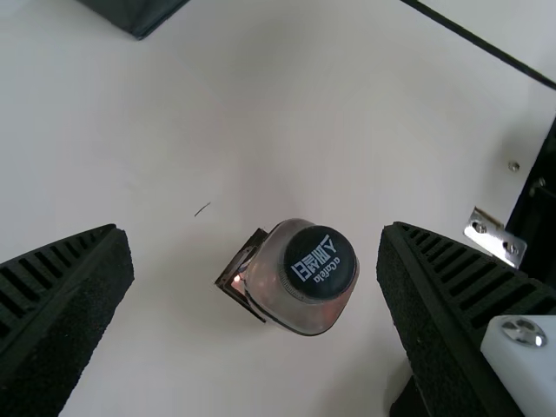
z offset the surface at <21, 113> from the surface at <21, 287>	10.4 inches
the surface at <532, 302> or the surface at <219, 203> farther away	The surface at <219, 203>
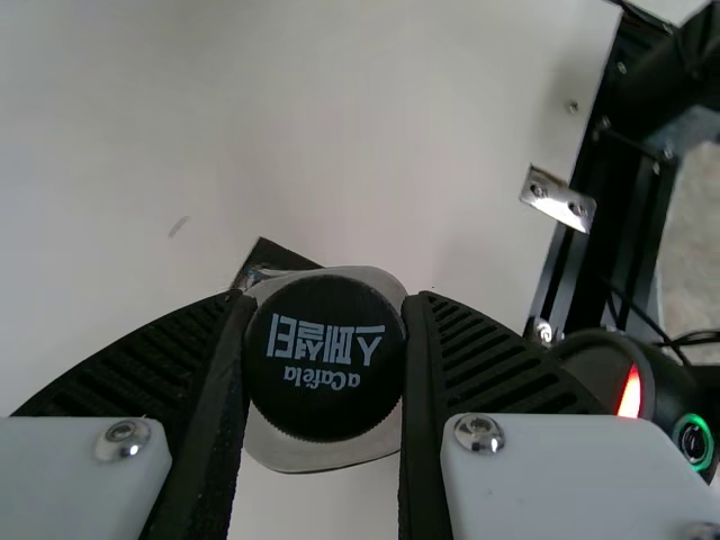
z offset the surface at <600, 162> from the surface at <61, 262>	4.1 inches
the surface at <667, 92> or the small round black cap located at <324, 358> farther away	The surface at <667, 92>
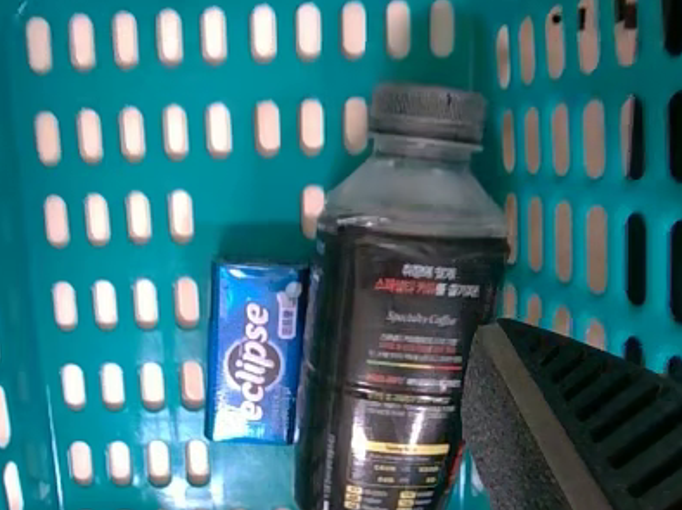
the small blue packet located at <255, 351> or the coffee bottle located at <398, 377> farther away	The small blue packet
